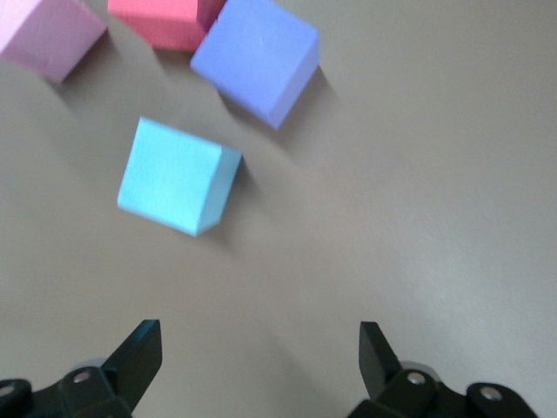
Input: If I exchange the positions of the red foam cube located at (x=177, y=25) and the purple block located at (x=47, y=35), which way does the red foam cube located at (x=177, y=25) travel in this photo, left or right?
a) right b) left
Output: b)
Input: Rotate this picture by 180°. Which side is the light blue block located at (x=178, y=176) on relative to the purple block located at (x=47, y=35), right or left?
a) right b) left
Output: b)
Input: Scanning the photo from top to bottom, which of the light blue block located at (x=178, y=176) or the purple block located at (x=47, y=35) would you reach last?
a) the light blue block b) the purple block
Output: a)
